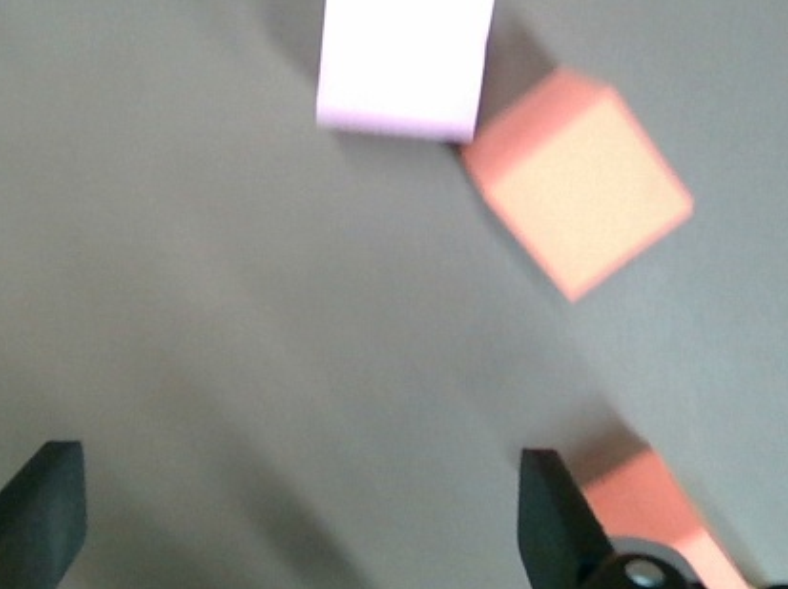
Per the wrist feed, pointing the jaws at the orange block at (565, 164) needs a move up.
In its own frame, the gripper should go toward the pink block at (409, 6) by 31mm to the right and 124mm up.
In the pointing direction, the distance still to close between the jaws and the pink block at (409, 6) is 110mm.
Lining my fingers up with the orange block at (565, 164) takes a sideways move of 92mm to the right.
The forward distance from the fingertips along the approach axis to the orange block at (565, 164) is 121mm.
